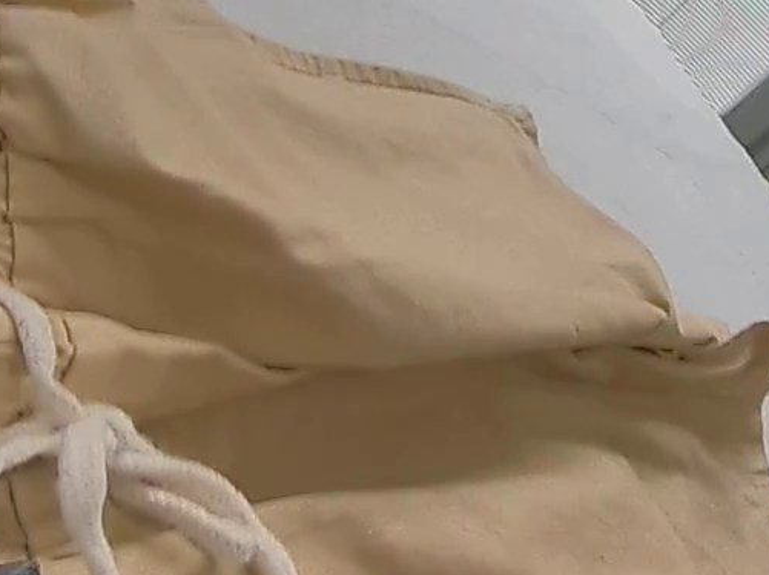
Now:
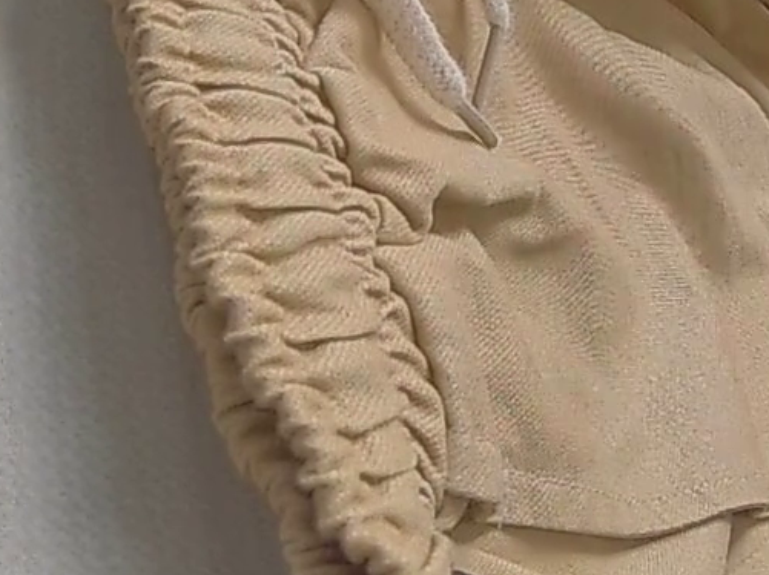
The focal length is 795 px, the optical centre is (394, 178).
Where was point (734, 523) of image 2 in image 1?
out of view
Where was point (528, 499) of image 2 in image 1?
out of view
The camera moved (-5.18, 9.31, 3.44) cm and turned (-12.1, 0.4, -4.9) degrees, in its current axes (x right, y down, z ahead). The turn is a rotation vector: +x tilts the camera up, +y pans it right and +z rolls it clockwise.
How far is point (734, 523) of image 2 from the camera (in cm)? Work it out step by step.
In image 1: out of view, so can't triangulate
Depth ≈ 15.1 cm
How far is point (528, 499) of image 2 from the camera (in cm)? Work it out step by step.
In image 1: out of view, so can't triangulate
Depth ≈ 10.9 cm
